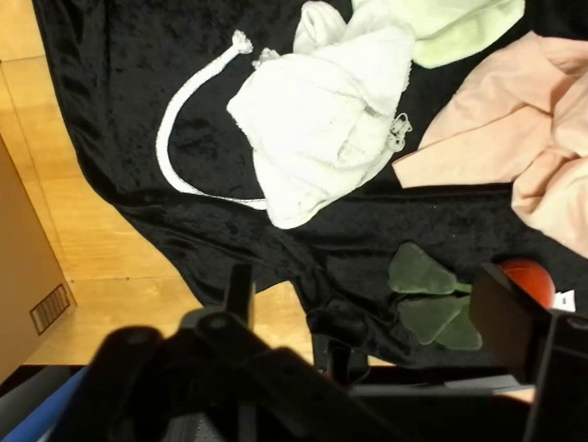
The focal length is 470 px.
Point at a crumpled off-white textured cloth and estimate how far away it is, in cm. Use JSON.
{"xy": [320, 124], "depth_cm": 46.8}
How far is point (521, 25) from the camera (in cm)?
47.5
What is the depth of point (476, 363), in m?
0.631
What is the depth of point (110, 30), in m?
0.541
